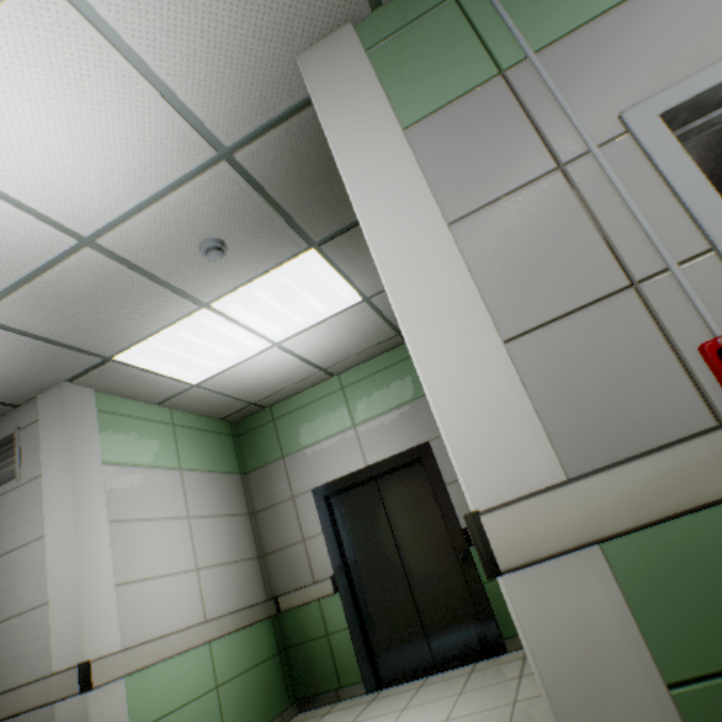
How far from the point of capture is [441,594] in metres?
4.69

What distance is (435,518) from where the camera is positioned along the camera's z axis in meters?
4.91

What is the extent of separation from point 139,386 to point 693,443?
4461 millimetres

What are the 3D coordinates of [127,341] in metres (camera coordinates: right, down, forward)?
(-1.85, -0.15, 3.81)

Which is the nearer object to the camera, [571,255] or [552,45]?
[571,255]

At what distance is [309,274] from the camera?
147 inches

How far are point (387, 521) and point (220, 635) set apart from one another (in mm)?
1930

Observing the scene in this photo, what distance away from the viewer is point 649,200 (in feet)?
4.72

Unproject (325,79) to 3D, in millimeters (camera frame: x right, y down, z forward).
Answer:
(-153, -1243, 2101)

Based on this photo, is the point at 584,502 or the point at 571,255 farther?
the point at 571,255

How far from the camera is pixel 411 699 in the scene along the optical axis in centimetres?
389

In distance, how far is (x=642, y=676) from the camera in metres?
1.11

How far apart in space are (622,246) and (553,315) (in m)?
0.30

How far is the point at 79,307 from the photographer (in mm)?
3303

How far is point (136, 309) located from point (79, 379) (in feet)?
3.63

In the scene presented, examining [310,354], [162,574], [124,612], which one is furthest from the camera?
[310,354]

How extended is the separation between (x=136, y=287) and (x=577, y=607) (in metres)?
3.18

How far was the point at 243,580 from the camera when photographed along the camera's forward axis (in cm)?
498

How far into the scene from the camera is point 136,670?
348cm

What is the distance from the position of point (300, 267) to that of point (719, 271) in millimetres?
2788

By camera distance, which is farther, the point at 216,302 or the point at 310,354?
the point at 310,354

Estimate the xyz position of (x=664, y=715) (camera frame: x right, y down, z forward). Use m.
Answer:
(0.74, 0.86, 1.07)

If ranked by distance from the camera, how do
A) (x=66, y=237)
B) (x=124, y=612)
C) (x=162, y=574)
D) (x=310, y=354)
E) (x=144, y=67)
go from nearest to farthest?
(x=144, y=67)
(x=66, y=237)
(x=124, y=612)
(x=162, y=574)
(x=310, y=354)
